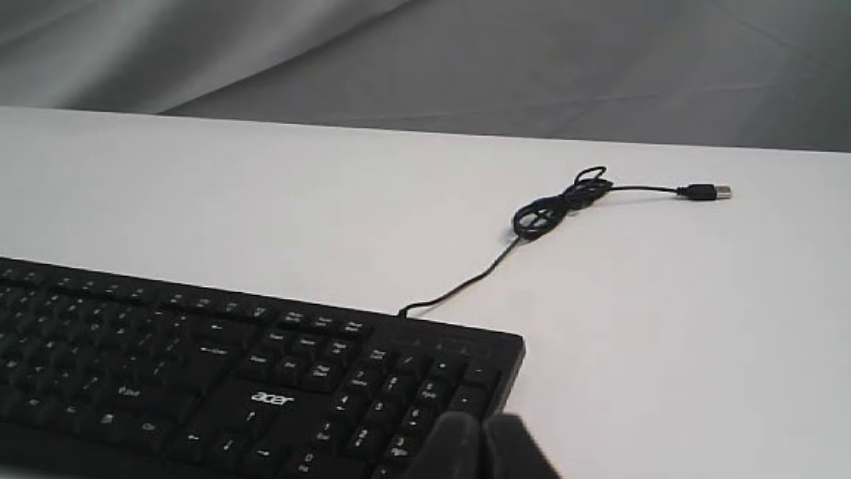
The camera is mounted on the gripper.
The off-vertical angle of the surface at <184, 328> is 85 degrees.
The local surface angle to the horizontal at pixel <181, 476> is 34 degrees.
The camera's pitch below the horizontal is 29 degrees.
